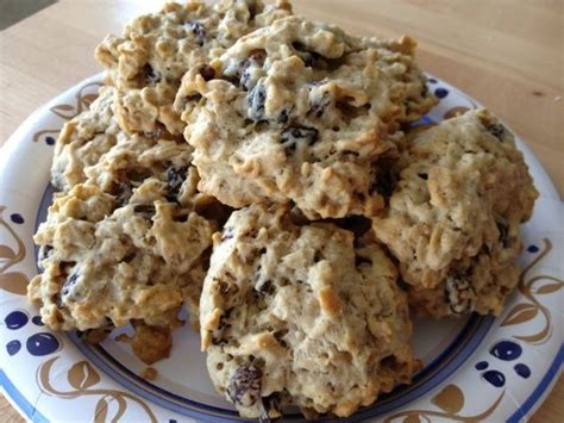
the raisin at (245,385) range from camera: 305mm
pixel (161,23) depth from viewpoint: 369mm
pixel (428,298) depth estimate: 337mm
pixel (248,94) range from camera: 322mm
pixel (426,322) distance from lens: 353mm
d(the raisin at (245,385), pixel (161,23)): 146mm
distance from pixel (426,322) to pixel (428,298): 19mm
